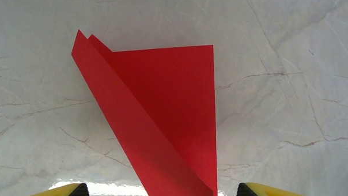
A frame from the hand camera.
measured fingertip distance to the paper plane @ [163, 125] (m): 0.048
